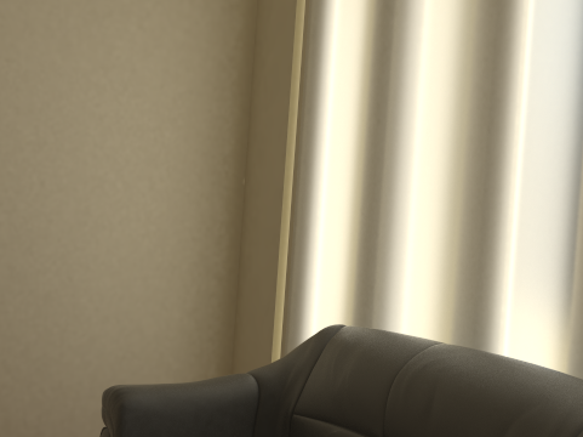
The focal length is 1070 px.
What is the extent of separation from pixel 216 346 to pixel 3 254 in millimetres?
1122

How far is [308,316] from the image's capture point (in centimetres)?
447

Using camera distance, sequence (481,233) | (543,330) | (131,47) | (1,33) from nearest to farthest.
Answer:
(543,330)
(481,233)
(1,33)
(131,47)

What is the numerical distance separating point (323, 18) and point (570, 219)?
1581 millimetres

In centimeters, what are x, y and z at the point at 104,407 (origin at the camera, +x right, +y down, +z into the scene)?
(-63, 64, 363)

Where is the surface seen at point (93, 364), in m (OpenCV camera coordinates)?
(-0.86, 0.64, 4.68)

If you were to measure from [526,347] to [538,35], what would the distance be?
97 cm

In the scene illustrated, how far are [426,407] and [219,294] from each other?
1.95 m

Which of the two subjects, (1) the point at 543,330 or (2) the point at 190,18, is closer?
(1) the point at 543,330

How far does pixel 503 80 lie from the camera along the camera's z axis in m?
3.54

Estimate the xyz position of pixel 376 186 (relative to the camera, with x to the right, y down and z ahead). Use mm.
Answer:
(317, -123, 4103)

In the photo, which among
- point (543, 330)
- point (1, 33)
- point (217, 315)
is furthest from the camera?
point (217, 315)

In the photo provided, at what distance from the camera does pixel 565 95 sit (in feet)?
10.9

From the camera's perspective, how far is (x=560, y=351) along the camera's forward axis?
3308 millimetres

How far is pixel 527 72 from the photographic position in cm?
345

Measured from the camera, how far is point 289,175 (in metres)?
4.72

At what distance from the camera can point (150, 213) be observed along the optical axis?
4.76 m

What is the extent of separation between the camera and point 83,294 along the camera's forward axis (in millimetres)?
4628

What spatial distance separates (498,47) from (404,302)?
98 cm

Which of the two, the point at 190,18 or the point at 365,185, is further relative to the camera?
the point at 190,18

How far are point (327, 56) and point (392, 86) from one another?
465 mm

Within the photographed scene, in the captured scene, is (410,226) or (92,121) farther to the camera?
(92,121)

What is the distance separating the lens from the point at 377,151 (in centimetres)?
410
